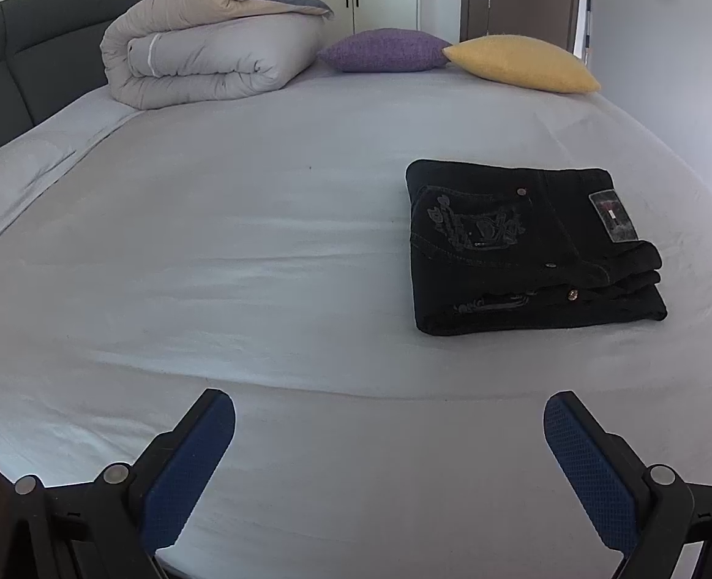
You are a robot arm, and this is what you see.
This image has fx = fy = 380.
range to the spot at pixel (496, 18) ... 252.2 cm.
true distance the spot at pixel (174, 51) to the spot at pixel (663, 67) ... 238.4 cm.
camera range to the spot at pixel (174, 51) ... 86.5 cm.
